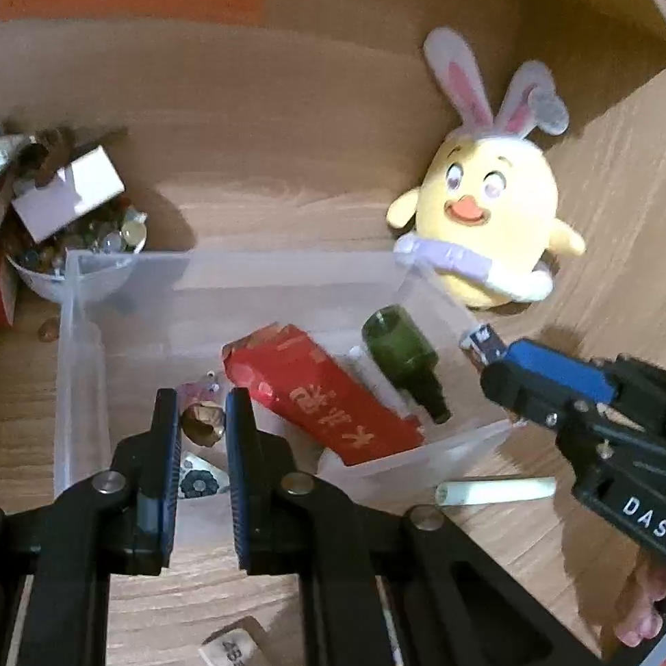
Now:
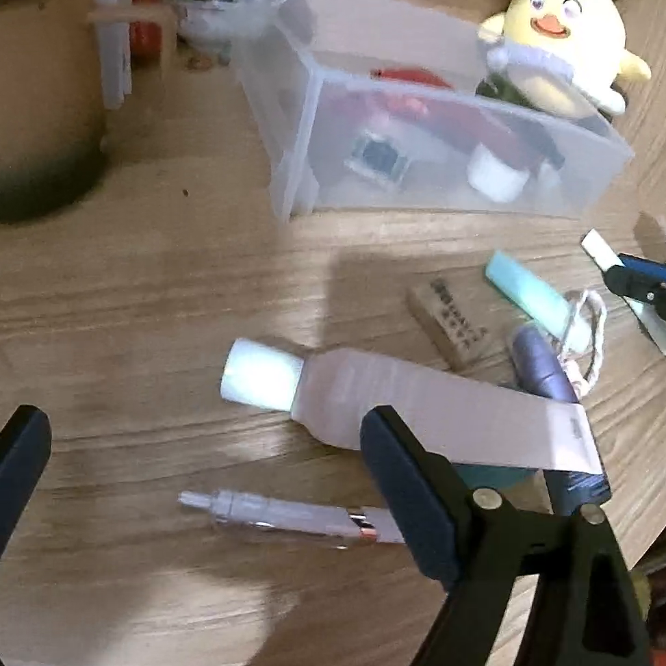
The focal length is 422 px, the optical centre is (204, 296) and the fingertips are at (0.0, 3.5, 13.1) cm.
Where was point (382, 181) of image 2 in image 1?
[198, 518]
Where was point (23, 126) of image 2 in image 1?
out of view
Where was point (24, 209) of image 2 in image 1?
out of view
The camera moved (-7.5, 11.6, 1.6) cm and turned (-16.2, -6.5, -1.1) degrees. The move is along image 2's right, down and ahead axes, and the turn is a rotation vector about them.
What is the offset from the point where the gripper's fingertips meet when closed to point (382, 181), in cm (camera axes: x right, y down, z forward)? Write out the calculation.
Same point in image 1: (198, 518)
Lens distortion: too large to triangulate
Estimated depth ≈ 18.4 cm
Right of the camera ≈ 8.5 cm
Down from the camera ≈ -5.5 cm
From the fingertips = (right, down, depth) - fingertips = (8.5, -5.5, 18.4) - (0.0, 3.5, 13.1) = (8.5, -9.0, 5.3) cm
Between the fingers? no
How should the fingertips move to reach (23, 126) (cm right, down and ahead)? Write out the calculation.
Same point in image 1: out of view, so can't triangulate
Estimated depth ≈ 14.8 cm
Right of the camera ≈ -7.2 cm
Down from the camera ≈ -6.8 cm
From the fingertips = (right, down, depth) - fingertips = (-7.2, -6.8, 14.8) - (0.0, 3.5, 13.1) = (-7.2, -10.3, 1.7) cm
Between the fingers? no
